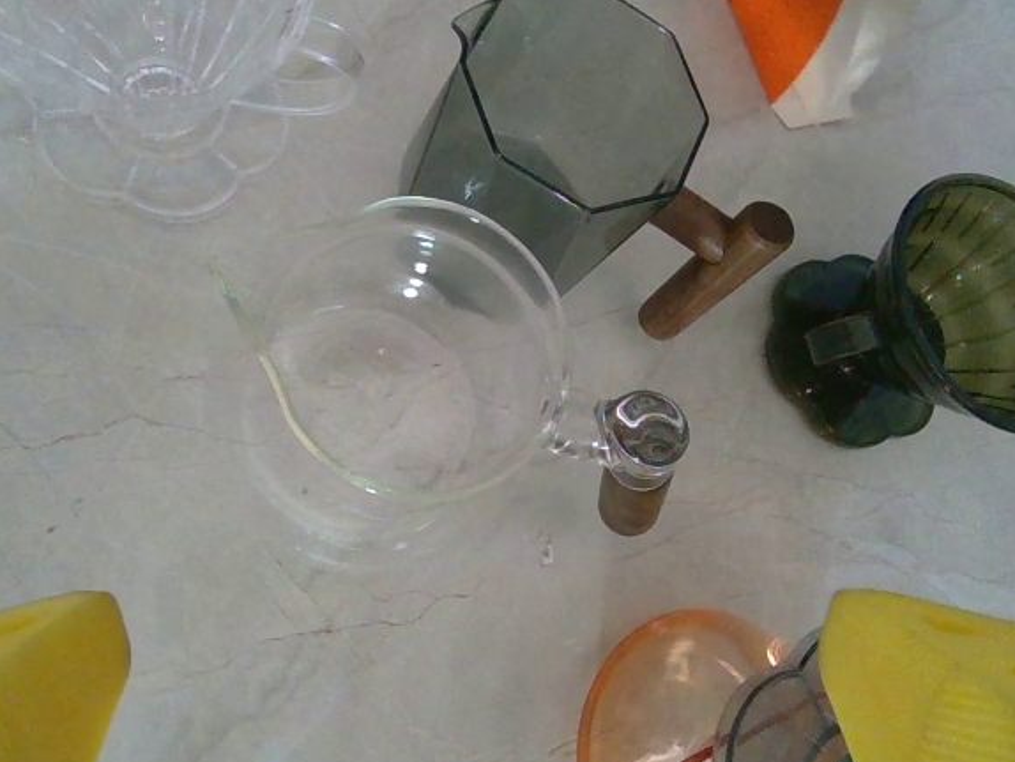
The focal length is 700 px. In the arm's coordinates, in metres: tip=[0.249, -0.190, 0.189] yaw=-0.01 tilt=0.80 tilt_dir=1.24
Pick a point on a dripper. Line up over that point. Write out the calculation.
Dripper: at (955, 303)
Spot straight below the gripper: (324, 596)
Offset right in the image ~ 0.273 m
Offset up in the image ~ 0.124 m
Image right, in the arm's axes = (cos(yaw), sin(yaw)) = (cos(-0.01), sin(-0.01)) = (1.000, -0.010)
Image up, in the arm's axes = (-sin(yaw), cos(yaw)) = (0.010, 1.000)
Move = offset right * image right + offset up * image up = 0.273 * (1.000, -0.010) + 0.124 * (0.010, 1.000) = (0.274, 0.121) m
Goal = tip + move = (0.249, -0.190) + (0.274, 0.121) = (0.523, -0.069) m
Length of the move = sqrt(0.274**2 + 0.121**2) = 0.300 m
Lined up to begin with (within 0.02 m)? 0.300 >= 0.02, so no
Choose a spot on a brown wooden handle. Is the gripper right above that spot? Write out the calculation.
Brown wooden handle: at (717, 267)
Spot straight below the gripper: (324, 596)
Offset right in the image ~ 0.122 m
Offset up in the image ~ 0.110 m
Image right, in the arm's axes = (cos(yaw), sin(yaw)) = (cos(-0.01), sin(-0.01)) = (1.000, -0.010)
Image up, in the arm's axes = (-sin(yaw), cos(yaw)) = (0.010, 1.000)
Move = offset right * image right + offset up * image up = 0.122 * (1.000, -0.010) + 0.110 * (0.010, 1.000) = (0.123, 0.109) m
Goal = tip + move = (0.249, -0.190) + (0.123, 0.109) = (0.372, -0.081) m
Length of the move = sqrt(0.123**2 + 0.109**2) = 0.164 m
Lined up (within 0.02 m)? 0.164 >= 0.02, so no
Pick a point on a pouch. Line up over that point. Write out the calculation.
Pouch: at (805, 46)
Spot straight below the gripper: (324, 596)
Offset right in the image ~ 0.218 m
Offset up in the image ~ 0.257 m
Image right, in the arm's axes = (cos(yaw), sin(yaw)) = (cos(-0.01), sin(-0.01)) = (1.000, -0.010)
Image up, in the arm's axes = (-sin(yaw), cos(yaw)) = (0.010, 1.000)
Move = offset right * image right + offset up * image up = 0.218 * (1.000, -0.010) + 0.257 * (0.010, 1.000) = (0.221, 0.255) m
Goal = tip + move = (0.249, -0.190) + (0.221, 0.255) = (0.470, 0.065) m
Length of the move = sqrt(0.221**2 + 0.255**2) = 0.337 m
Lined up to begin with (within 0.02 m)? 0.337 >= 0.02, so no
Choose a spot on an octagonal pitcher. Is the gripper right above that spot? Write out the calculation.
Octagonal pitcher: at (566, 117)
Spot straight below the gripper: (324, 596)
Offset right in the image ~ 0.055 m
Offset up in the image ~ 0.142 m
Image right, in the arm's axes = (cos(yaw), sin(yaw)) = (cos(-0.01), sin(-0.01)) = (1.000, -0.010)
Image up, in the arm's axes = (-sin(yaw), cos(yaw)) = (0.010, 1.000)
Move = offset right * image right + offset up * image up = 0.055 * (1.000, -0.010) + 0.142 * (0.010, 1.000) = (0.056, 0.141) m
Goal = tip + move = (0.249, -0.190) + (0.056, 0.141) = (0.305, -0.049) m
Length of the move = sqrt(0.056**2 + 0.141**2) = 0.152 m
Lined up (within 0.02 m)? 0.152 >= 0.02, so no
